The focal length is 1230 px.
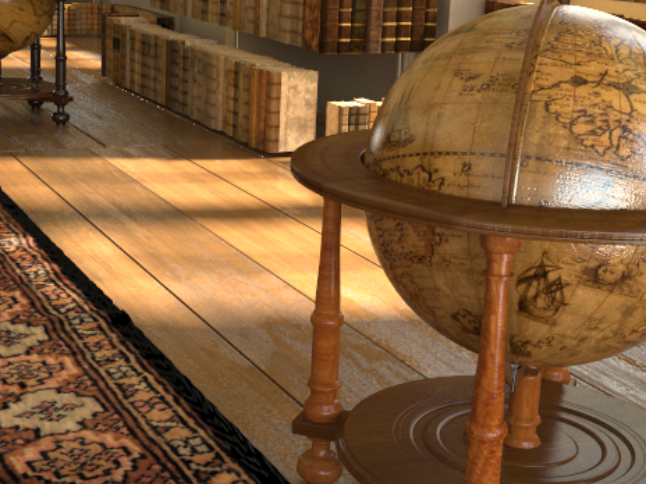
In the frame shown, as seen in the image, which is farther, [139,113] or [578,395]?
[139,113]

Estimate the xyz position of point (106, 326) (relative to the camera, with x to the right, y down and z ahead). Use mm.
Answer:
(-822, 319, 4676)

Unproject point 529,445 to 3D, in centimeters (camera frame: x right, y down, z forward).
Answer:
(54, 53, 328)

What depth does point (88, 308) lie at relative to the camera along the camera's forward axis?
4870 mm

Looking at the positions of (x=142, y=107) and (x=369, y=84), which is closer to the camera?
(x=369, y=84)

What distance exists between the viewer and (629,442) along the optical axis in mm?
3351

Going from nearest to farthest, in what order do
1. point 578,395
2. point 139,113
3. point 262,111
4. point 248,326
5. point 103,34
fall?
point 578,395 → point 248,326 → point 262,111 → point 139,113 → point 103,34

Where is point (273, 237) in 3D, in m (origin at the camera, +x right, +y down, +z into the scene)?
(-0.25, -0.03, 6.18)

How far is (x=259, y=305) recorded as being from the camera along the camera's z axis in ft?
16.7

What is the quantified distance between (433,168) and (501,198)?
20 cm

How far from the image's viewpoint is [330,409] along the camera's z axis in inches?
136

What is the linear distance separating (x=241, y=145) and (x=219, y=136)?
33cm

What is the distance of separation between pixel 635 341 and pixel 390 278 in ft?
1.98

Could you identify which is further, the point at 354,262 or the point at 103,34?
the point at 103,34

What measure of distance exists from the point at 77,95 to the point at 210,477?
24.2 ft

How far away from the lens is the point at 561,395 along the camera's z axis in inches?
144

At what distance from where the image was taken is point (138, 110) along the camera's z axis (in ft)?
32.0

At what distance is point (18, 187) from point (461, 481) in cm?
450

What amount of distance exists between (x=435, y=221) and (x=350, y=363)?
1.95 m

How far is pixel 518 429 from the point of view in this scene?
3.29 m

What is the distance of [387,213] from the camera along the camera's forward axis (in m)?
2.67

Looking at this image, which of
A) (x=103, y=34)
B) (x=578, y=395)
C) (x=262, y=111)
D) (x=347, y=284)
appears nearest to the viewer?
(x=578, y=395)

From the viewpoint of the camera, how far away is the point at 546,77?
2758 mm
